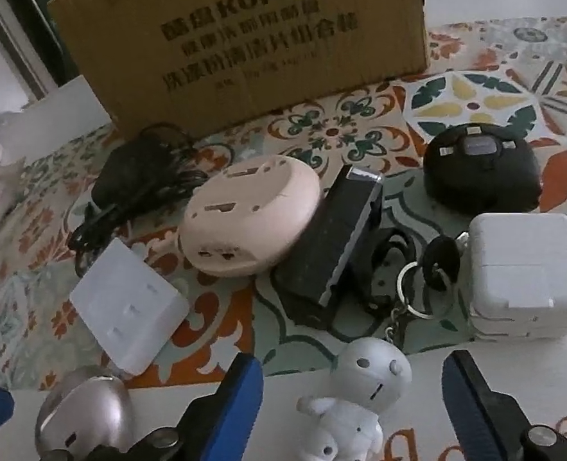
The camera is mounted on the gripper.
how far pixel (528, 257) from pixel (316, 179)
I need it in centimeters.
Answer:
9.6 centimeters
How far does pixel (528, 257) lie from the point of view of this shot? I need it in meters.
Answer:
0.117 meters
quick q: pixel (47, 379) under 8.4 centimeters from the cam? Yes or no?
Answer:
no
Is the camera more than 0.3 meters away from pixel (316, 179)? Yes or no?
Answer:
no
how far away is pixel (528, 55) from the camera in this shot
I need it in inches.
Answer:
9.5 inches
